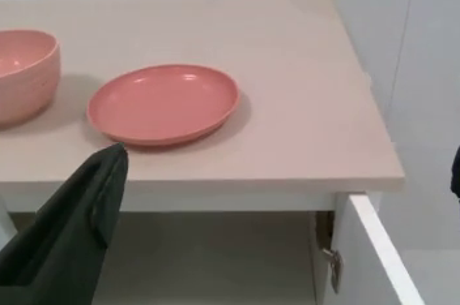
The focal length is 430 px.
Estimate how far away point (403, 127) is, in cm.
109.7
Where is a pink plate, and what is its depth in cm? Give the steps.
Location: (165, 103)
Edges: (88, 105), (235, 105)
Span in the image = 235 - 88 = 147 px
Actual span: about 16.5 cm
Distance = focal length * actual span / span in the image = 430 * 16.5 / 147 = 48.3 cm
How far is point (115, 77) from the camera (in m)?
0.57
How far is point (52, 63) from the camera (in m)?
0.46
